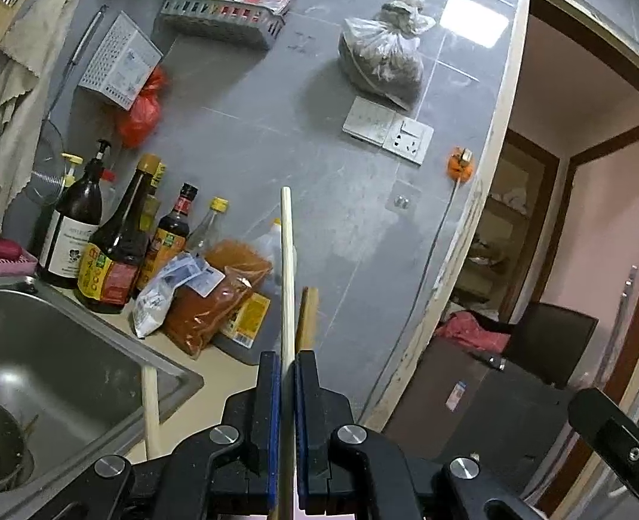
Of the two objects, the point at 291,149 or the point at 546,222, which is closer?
the point at 291,149

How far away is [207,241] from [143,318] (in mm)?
219

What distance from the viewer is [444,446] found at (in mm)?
1037

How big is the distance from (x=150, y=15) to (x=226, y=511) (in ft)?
2.745

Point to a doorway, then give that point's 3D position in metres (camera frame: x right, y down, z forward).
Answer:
(590,222), at (1.327, -0.190, 1.423)

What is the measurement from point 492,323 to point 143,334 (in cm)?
173.1

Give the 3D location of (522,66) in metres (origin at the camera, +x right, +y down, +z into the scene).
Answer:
(1.163, -1.070, 1.614)

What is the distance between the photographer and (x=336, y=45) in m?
0.692

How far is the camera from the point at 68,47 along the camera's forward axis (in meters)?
0.432

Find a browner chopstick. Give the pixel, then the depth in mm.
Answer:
(307, 317), 150 mm

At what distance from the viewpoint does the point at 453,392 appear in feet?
3.765

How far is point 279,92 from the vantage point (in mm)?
697

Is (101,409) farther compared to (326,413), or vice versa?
(101,409)

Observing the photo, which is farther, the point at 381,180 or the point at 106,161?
the point at 381,180

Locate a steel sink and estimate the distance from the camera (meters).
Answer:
(0, 338), 0.382 meters

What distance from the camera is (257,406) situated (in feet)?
0.283

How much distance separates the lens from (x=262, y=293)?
601 millimetres

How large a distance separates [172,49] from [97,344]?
2.204ft

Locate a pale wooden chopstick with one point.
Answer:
[288, 272]

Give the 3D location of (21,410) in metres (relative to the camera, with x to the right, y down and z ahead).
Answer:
(-0.419, 0.215, 0.360)

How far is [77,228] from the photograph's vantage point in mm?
498
